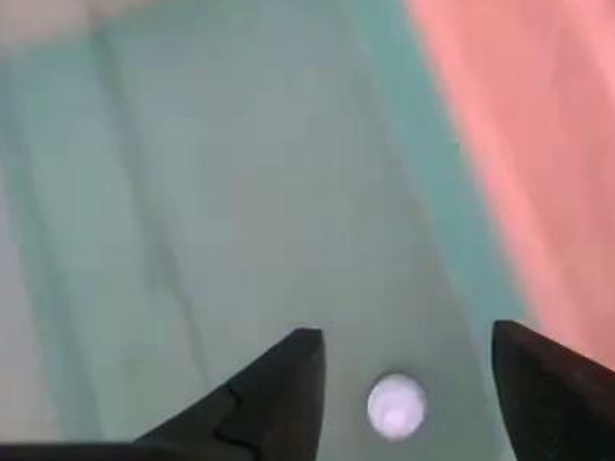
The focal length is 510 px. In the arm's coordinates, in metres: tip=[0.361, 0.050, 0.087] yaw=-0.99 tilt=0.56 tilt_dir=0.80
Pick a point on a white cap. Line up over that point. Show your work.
White cap: pixel (395, 405)
Going straight down, the gripper lands at: (419, 343)
Offset right in the picture ≈ -0.007 m
Offset up in the picture ≈ -0.019 m
Picture right, in the arm's axes = (cos(yaw), sin(yaw)) = (cos(-0.99), sin(-0.99)) = (0.549, -0.836)
Picture up, in the arm's axes = (-sin(yaw), cos(yaw)) = (0.836, 0.549)
Move = offset right · picture right + offset up · picture up = -0.007 · (0.549, -0.836) + (-0.019) · (0.836, 0.549) = (-0.020, -0.005) m
Target = tip + move = (0.361, 0.050) + (-0.020, -0.005) = (0.341, 0.045) m
Distance to move = √((-0.020)² + (-0.005)²) = 0.021 m
Lined up to begin with (within 0.02 m)? 0.021 ≥ 0.02, so no
